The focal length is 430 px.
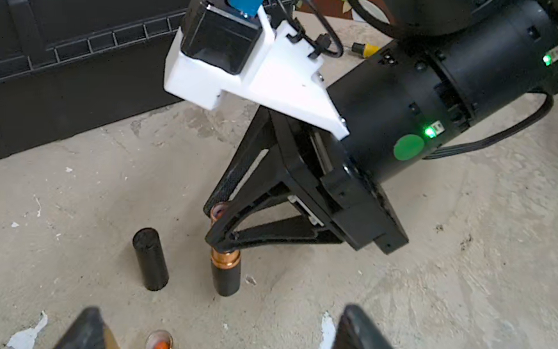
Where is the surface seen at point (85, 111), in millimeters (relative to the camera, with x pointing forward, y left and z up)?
(452, 216, 65)

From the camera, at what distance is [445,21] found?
0.597 feet

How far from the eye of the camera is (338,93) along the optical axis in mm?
230

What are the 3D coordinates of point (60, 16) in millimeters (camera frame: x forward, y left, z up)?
(375, 211, 141)

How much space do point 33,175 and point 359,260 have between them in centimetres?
32.9

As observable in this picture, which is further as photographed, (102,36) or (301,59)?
(102,36)

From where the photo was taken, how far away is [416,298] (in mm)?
352

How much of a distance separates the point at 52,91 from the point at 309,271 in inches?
11.80

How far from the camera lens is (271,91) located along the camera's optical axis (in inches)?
7.86

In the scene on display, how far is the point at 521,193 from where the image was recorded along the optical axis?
0.420 m

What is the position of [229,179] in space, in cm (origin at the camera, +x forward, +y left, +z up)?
(27.1, 3.2, -0.1)

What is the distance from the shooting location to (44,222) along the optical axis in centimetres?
39.1

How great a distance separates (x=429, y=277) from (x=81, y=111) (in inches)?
14.41

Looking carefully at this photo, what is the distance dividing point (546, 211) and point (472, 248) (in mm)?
81

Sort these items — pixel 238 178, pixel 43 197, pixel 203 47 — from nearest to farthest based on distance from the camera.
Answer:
1. pixel 203 47
2. pixel 238 178
3. pixel 43 197

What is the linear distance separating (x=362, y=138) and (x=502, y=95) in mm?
66

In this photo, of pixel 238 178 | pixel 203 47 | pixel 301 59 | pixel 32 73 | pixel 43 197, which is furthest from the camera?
pixel 43 197

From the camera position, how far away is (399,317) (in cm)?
34.3

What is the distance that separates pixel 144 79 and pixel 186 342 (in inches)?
10.28

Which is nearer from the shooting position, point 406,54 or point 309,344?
point 406,54

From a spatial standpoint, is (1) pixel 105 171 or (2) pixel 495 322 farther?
(1) pixel 105 171

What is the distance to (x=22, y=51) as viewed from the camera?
1.233 feet

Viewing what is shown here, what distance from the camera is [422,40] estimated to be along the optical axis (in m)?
0.211
